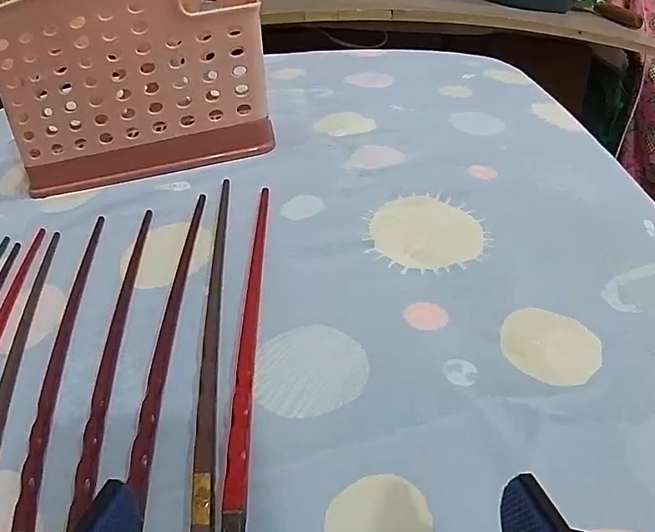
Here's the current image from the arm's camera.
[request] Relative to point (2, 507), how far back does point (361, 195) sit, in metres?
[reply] 0.149
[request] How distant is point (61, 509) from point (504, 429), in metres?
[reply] 0.168
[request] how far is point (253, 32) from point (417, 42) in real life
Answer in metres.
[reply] 0.485
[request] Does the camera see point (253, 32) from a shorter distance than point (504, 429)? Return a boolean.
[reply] False
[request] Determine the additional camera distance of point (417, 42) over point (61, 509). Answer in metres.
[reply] 0.561
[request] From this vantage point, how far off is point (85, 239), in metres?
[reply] 0.285
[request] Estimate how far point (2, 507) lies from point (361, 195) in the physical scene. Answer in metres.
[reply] 0.246
